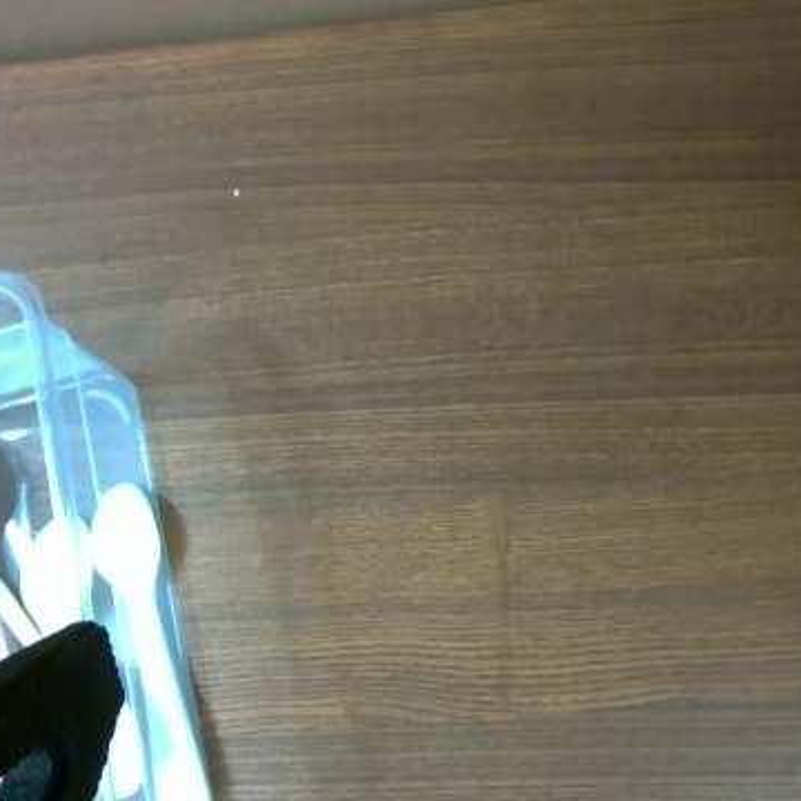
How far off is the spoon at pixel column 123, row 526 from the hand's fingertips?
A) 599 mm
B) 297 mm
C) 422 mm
B)
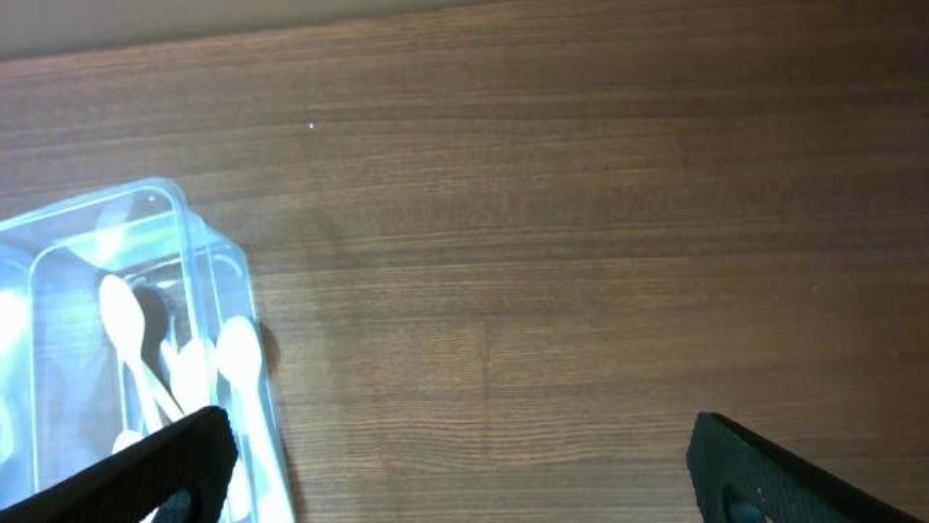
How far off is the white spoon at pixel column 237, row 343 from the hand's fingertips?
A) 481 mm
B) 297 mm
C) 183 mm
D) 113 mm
B)
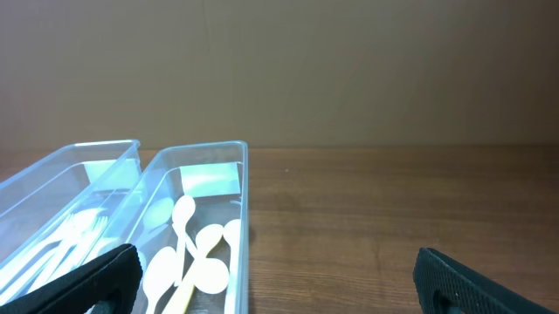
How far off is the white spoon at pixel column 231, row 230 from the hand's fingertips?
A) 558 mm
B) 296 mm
B)
